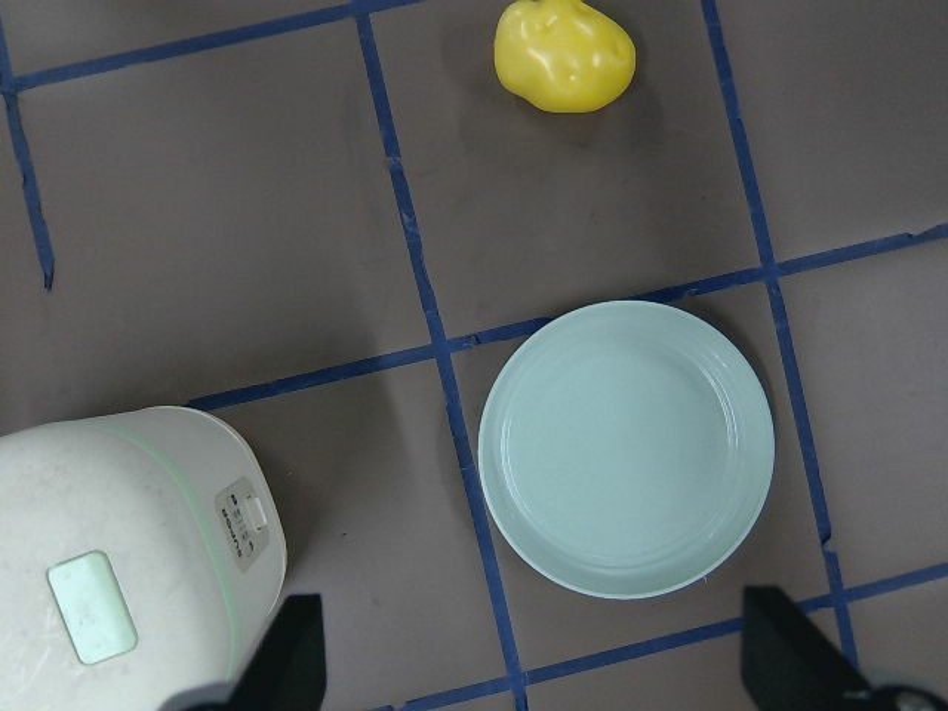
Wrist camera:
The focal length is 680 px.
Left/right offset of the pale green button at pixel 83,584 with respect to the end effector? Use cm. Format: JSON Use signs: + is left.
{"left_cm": 17.7}
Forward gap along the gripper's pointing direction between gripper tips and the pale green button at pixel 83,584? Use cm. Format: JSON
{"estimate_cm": 12.3}
